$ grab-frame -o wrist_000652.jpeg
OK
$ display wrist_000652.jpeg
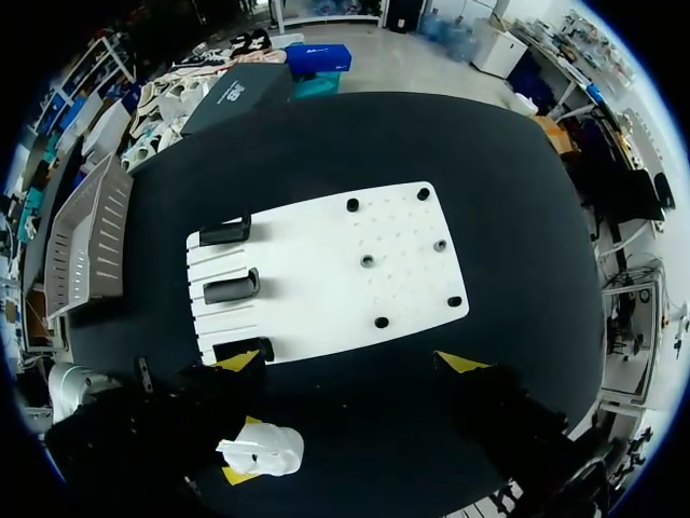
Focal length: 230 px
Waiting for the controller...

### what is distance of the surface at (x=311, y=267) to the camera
Approximately 221mm.

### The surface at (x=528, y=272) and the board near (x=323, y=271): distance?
Roughly 269mm in a straight line.

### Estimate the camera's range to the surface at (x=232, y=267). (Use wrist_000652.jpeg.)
Around 218mm.

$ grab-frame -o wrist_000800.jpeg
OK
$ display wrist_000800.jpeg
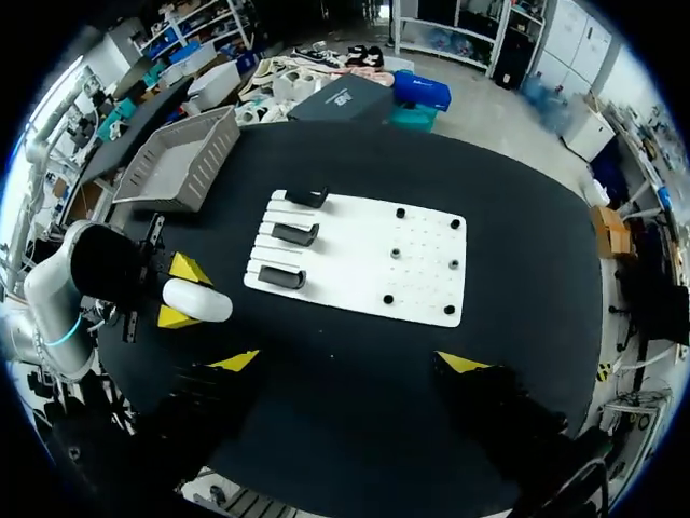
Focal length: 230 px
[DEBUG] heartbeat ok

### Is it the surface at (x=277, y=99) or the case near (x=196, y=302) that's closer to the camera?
The case near (x=196, y=302), by the look of it.

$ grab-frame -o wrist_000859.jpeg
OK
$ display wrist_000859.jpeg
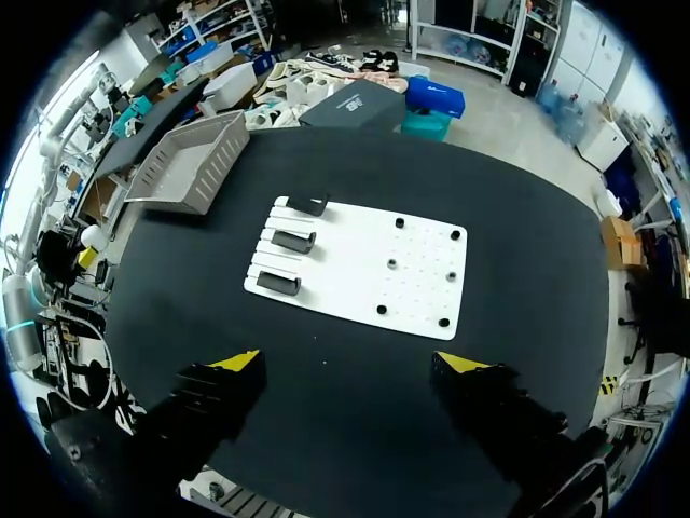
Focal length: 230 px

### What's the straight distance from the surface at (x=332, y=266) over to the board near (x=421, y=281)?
Roughly 118mm in a straight line.

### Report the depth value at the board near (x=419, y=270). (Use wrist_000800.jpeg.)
It's roughly 285mm from the lens.

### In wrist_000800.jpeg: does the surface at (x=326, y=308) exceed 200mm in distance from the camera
Yes.

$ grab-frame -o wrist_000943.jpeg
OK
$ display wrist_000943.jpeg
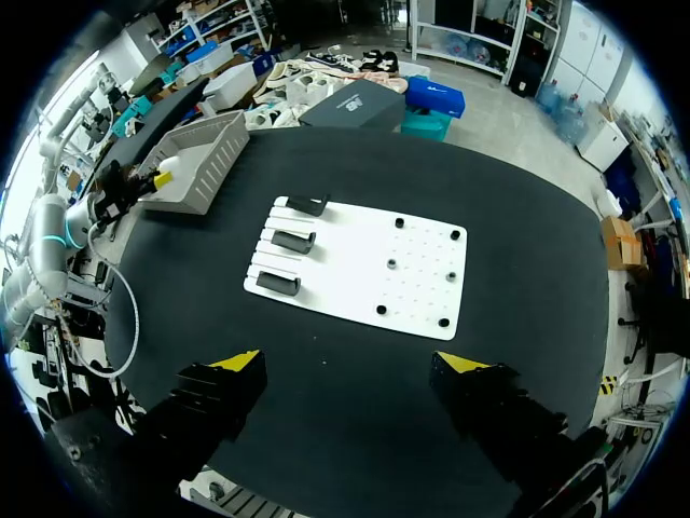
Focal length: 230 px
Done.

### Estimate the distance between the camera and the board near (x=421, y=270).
Estimated at 286mm.

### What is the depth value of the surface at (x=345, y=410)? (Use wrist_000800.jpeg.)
It's about 253mm away.

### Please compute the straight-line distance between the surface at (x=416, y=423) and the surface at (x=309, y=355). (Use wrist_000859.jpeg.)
Straight line: 169mm.

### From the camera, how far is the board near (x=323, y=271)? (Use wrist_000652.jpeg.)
The board near (x=323, y=271) sits about 221mm away.

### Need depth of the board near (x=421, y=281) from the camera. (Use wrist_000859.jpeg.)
The depth is 282mm.

